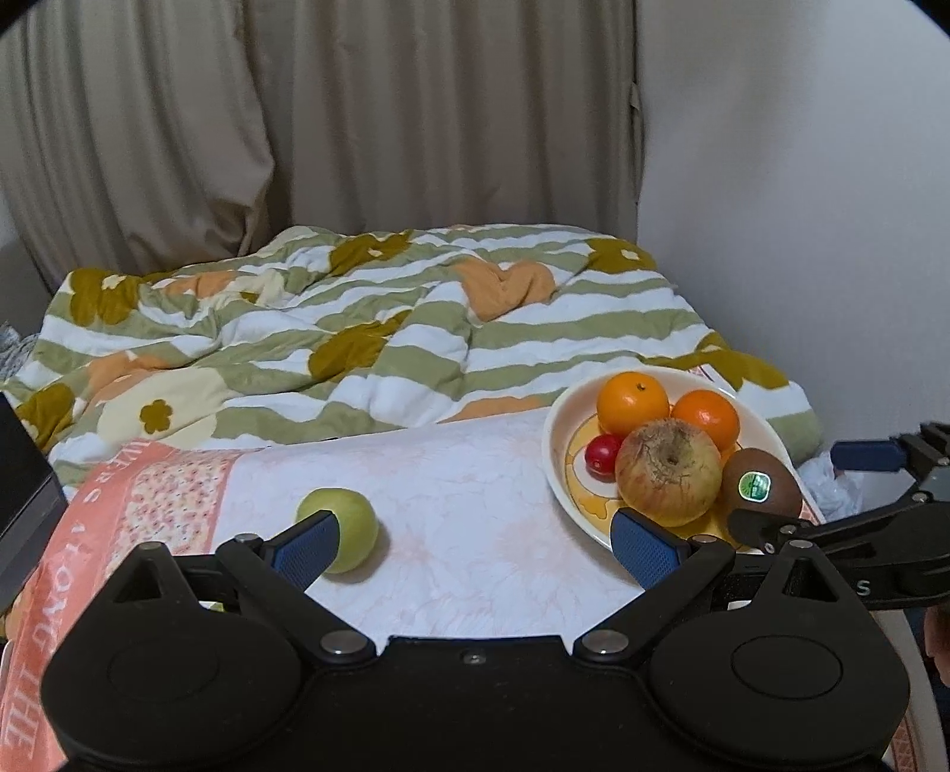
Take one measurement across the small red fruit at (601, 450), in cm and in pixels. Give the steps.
Actual size ≈ 3.3 cm
Endpoints: (596, 478), (605, 433)
Size in the image = sqrt((605 - 596)^2 + (478 - 433)^2) = 46 px
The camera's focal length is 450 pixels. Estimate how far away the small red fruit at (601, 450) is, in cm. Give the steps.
Distance = focal length * actual size / size in the image = 450 * 3.3 / 46 = 32.3 cm
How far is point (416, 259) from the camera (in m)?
1.04
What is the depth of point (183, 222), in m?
1.03
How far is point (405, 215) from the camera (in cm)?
130.7
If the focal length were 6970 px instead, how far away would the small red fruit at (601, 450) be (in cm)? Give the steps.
Distance = focal length * actual size / size in the image = 6970 * 3.3 / 46 = 500.0 cm
